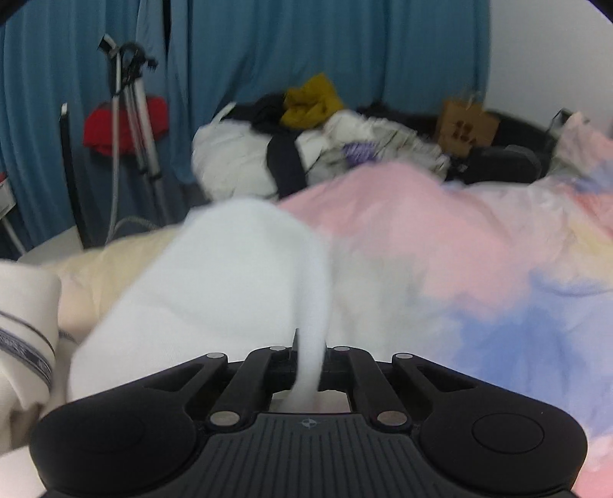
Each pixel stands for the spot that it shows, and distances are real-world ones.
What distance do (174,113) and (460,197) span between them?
1221 mm

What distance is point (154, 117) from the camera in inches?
38.84

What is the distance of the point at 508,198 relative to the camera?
1.426 ft

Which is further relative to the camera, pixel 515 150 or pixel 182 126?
pixel 182 126

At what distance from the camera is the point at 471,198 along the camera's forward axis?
423 millimetres

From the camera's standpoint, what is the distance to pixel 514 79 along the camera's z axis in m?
1.07

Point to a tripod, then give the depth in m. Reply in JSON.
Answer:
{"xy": [133, 125], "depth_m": 0.926}

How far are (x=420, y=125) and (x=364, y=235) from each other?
4.380ft

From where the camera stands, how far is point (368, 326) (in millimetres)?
264

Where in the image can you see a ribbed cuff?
(27, 318)

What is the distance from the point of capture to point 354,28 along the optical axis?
1.01 m

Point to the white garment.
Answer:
(215,284)

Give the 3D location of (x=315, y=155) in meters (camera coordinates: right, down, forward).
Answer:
(0.021, -0.361, 0.869)

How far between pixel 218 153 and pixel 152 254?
2.095ft

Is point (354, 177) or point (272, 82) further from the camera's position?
point (272, 82)

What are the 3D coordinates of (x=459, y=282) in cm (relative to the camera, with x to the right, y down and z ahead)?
(16.8, 1.5, 28.9)

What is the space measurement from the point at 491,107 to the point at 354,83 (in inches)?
37.74

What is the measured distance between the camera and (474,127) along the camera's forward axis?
45.64 inches

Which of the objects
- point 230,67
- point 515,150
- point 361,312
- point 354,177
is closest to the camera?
point 361,312

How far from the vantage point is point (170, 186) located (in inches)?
44.94
